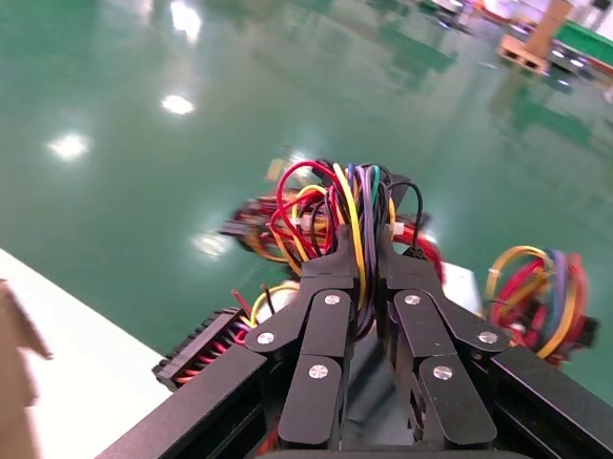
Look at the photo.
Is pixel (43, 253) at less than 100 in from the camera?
Yes.

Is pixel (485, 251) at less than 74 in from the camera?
No.

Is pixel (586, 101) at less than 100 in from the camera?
No.

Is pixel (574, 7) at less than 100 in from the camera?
No.

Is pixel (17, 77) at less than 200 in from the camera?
Yes.

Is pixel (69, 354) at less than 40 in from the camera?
Yes.

